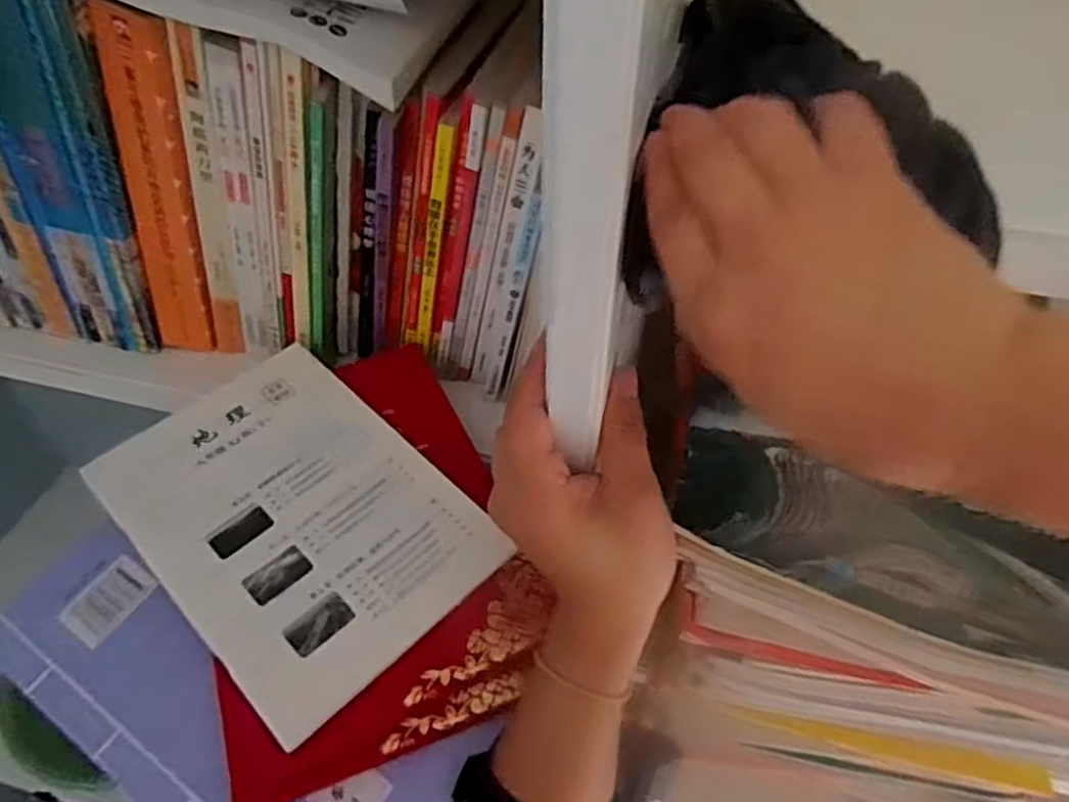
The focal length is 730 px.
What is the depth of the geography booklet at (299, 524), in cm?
40.4
